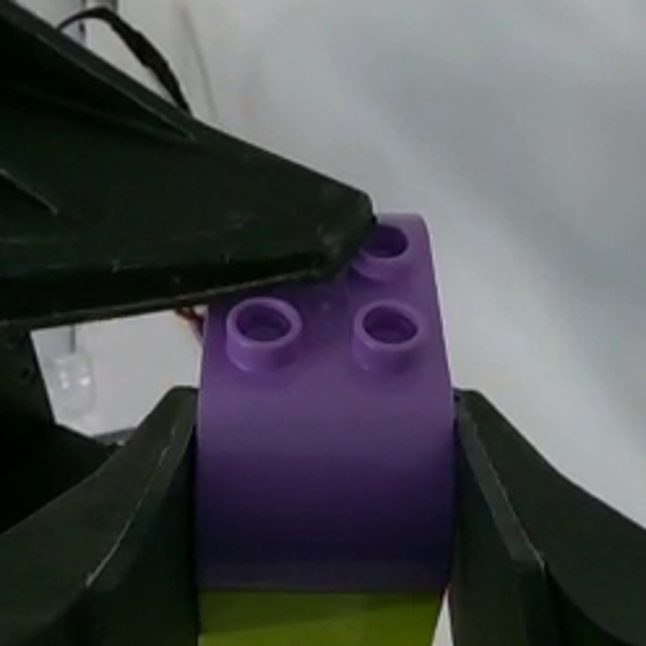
The estimated width of the purple brick is 0.030 metres.
The camera sees the purple brick at a depth of 0.121 metres.
